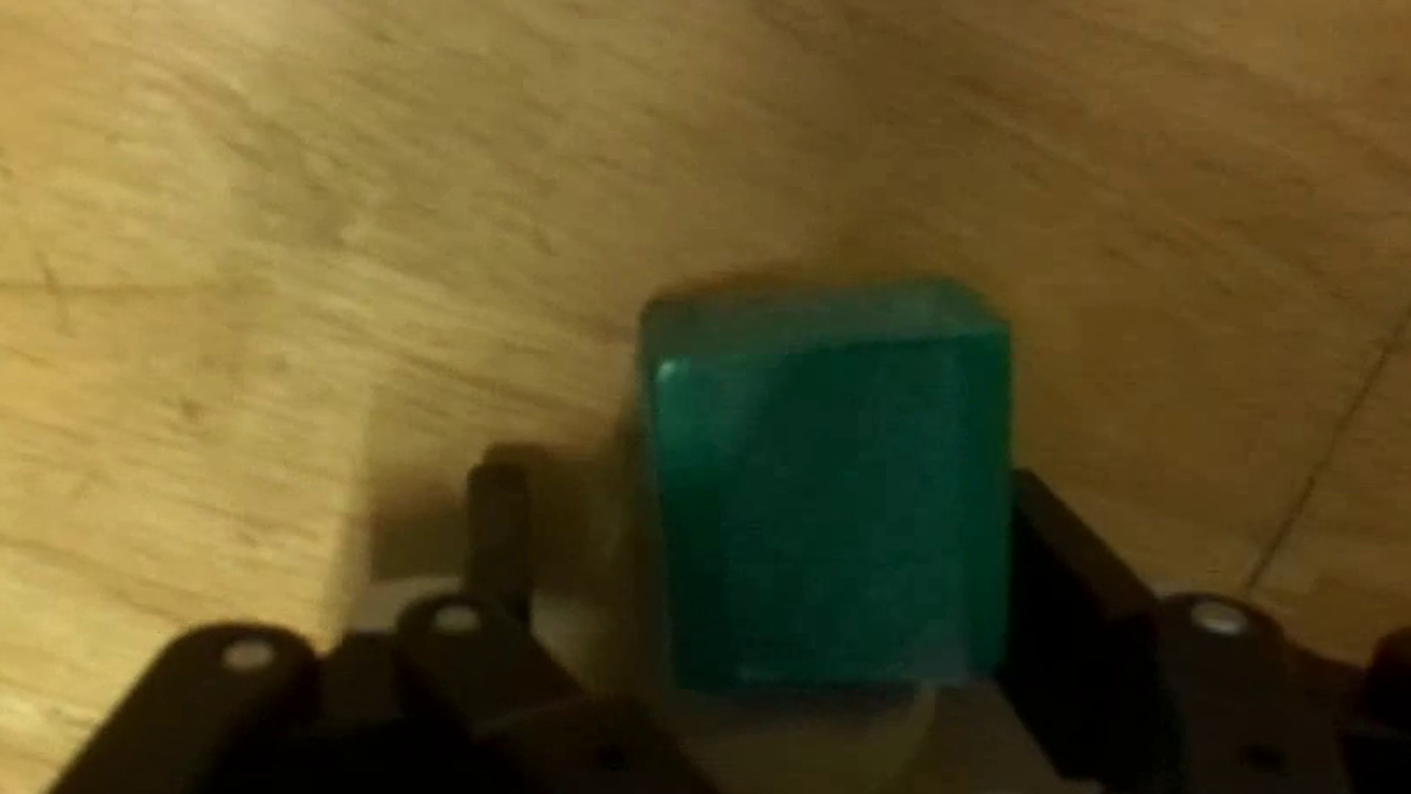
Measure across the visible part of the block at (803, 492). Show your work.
True size ~ 3.9 cm
Opposite edges: (650, 503), (1012, 479)
Size in pixels = sqrt((1012 - 650)**2 + (503 - 479)**2) = 363 px
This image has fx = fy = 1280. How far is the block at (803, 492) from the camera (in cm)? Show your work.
Distance = focal length * true size / size in pixels = 1280 * 3.9 / 363 = 13.8 cm
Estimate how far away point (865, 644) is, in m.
0.142
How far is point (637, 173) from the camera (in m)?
0.154
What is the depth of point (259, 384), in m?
0.166
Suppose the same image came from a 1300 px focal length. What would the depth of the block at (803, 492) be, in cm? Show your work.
Distance = focal length * true size / size in pixels = 1300 * 3.9 / 363 = 14.0 cm
